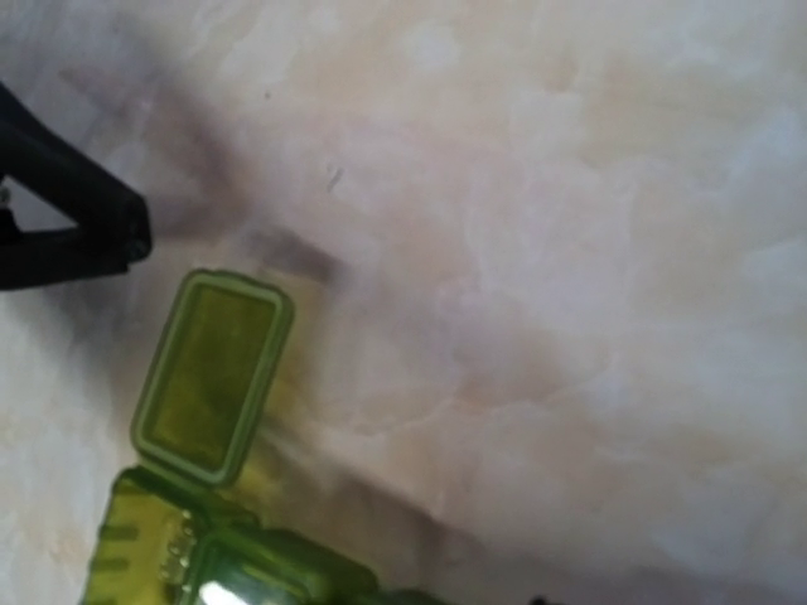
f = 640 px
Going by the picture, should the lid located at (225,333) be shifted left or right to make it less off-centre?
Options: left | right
right

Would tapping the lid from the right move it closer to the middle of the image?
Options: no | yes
no

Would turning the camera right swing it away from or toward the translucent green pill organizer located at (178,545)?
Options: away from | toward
away from

